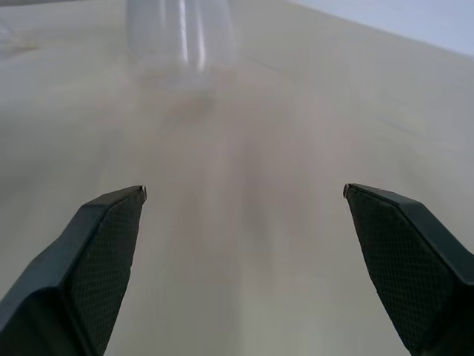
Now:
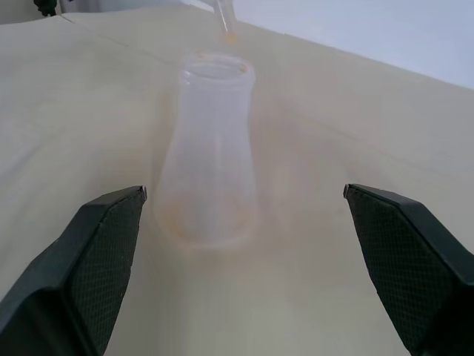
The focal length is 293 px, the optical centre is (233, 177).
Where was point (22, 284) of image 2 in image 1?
on the gripper
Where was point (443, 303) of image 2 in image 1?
on the gripper
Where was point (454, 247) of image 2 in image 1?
on the gripper
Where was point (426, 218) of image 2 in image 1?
on the gripper
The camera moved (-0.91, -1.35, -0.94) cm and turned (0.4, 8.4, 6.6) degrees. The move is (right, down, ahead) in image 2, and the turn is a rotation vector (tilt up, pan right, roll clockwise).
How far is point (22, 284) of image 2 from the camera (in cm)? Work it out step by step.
In image 1: it moves with the camera, so can't triangulate
Depth by eye ≈ 5.5 cm
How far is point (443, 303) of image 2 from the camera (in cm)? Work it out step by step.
In image 1: it moves with the camera, so can't triangulate
Depth by eye ≈ 5.9 cm
